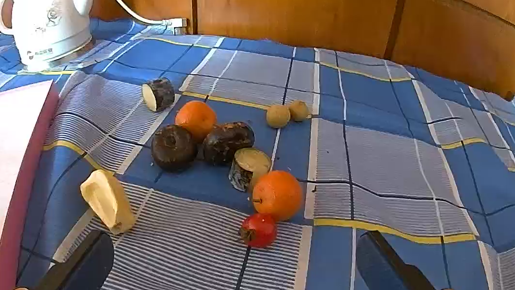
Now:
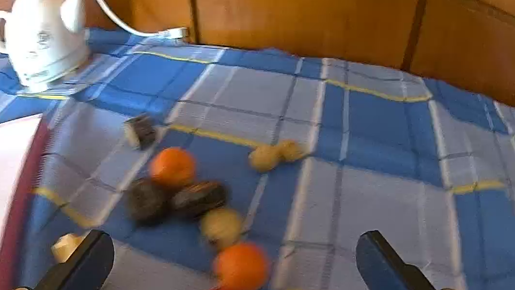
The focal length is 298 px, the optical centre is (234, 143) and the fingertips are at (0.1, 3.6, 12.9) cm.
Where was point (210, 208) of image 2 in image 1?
[241, 146]
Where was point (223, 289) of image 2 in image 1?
[265, 212]
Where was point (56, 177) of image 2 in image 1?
[73, 132]
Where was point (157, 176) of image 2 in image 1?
[183, 124]
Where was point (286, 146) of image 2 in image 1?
[297, 104]
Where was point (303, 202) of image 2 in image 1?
[316, 151]
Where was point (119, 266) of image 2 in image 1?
[146, 210]
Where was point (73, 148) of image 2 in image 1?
[88, 108]
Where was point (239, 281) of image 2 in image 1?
[279, 202]
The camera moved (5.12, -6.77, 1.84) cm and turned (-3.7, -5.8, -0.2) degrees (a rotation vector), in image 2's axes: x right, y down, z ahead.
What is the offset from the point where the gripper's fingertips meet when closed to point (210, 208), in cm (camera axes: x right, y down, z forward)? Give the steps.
Match in image 1: (241, 146)
Lens distortion: small
Without the rotation = (241, 146) rotated by (3.7, 5.8, 0.2) degrees = (271, 127)
Disparity in y = 127 - 208 = -81 px
Pixels from centre = 127 - 143 = -16 px
Depth = (focal length · move down - pixels from centre · move ahead) / disparity = (298 · (-6.77) - (-16) · 1.84) / (-81) = (-2017.46 - (-29.44)) / (-81) = -1988.02 / (-81) = 24.5 cm
Right of the camera = (x - centre x) · depth / focal length = (210 - 234) · 24.5 / 298 = -2.0 cm
Down from the camera = (y - centre y) · depth / focal length = (208 - 143) · 24.5 / 298 = 5.3 cm
From the fingertips = (right, down, depth) - fingertips = (-2.0, 5.3, 24.5) - (0.1, 3.6, 12.9) = (-2.1, 1.7, 11.6) cm
Between the fingers? no
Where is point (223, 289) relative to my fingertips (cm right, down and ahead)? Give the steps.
Match in image 1: (265, 212)
Lens distortion: too large to triangulate
Depth by eye ≈ 19.7 cm
Right of the camera ≈ -0.8 cm
Down from the camera ≈ 10.5 cm
From the fingertips = (right, down, depth) - fingertips = (-0.8, 10.5, 19.7) - (0.1, 3.6, 12.9) = (-0.9, 6.9, 6.8) cm
Between the fingers? no
